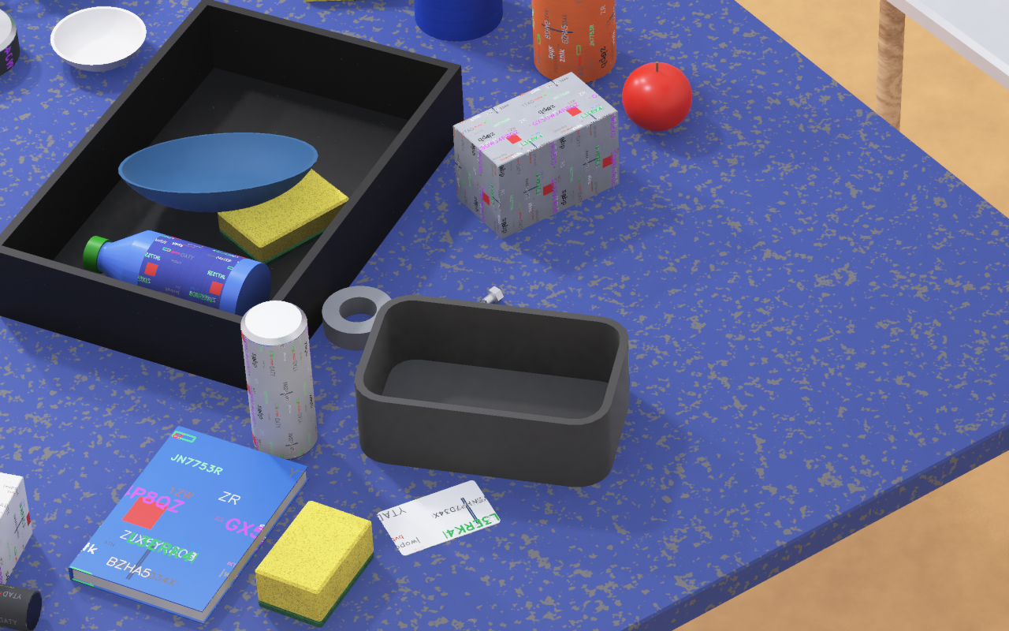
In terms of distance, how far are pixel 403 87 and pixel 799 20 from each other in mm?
1452

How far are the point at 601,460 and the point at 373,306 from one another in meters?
0.279

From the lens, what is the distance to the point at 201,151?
3282 mm

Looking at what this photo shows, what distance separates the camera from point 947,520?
4.015 metres

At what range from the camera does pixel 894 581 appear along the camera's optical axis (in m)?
3.950

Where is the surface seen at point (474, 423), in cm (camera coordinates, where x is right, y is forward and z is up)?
(-2.4, 296.7, -8.7)

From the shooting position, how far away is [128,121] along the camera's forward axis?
10.769 ft

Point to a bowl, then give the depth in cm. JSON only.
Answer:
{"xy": [218, 170], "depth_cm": 327.1}

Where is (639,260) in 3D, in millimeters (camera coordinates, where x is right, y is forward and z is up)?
(116, 3196, 47)

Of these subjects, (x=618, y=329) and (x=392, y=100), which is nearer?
(x=618, y=329)

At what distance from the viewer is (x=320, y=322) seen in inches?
123.87

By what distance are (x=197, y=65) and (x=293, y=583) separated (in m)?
0.684

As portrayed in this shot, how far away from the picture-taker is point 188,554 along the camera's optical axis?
2929 millimetres

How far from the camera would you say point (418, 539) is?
2.951 m

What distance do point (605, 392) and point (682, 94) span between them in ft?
1.157

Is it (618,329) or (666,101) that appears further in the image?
(666,101)

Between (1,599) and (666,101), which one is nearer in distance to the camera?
(1,599)

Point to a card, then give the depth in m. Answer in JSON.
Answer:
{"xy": [438, 517], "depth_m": 2.969}

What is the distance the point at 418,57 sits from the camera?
10.819 ft
